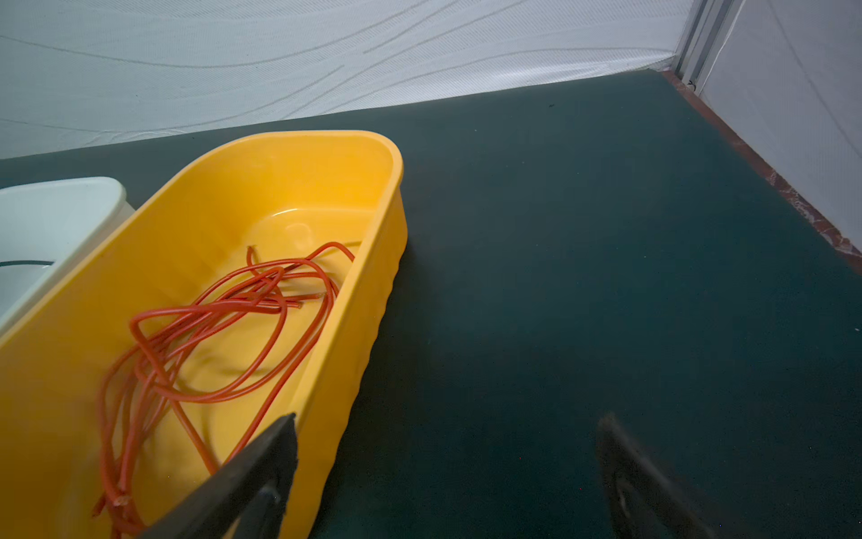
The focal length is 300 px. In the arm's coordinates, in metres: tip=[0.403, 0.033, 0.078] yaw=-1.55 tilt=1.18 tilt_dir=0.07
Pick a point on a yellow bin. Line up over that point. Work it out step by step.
Yellow bin: pixel (283, 193)
Going straight down, the gripper lands at: (460, 468)
Offset right in the image ≈ -0.129 m
Offset up in the image ≈ 0.170 m
Image right, in the arm's axes = (cos(yaw), sin(yaw)) = (cos(-1.55), sin(-1.55)) = (0.021, -1.000)
Image up, in the arm's axes = (-sin(yaw), cos(yaw)) = (1.000, 0.021)
Move = offset right · image right + offset up · image up = -0.129 · (0.021, -1.000) + 0.170 · (1.000, 0.021) = (0.167, 0.133) m
Goal = tip + move = (0.403, 0.033) + (0.167, 0.133) = (0.570, 0.166) m
Length of the move = √(0.167² + 0.133²) = 0.213 m
Lined up before the move (within 0.02 m)? 0.213 ≥ 0.02, so no
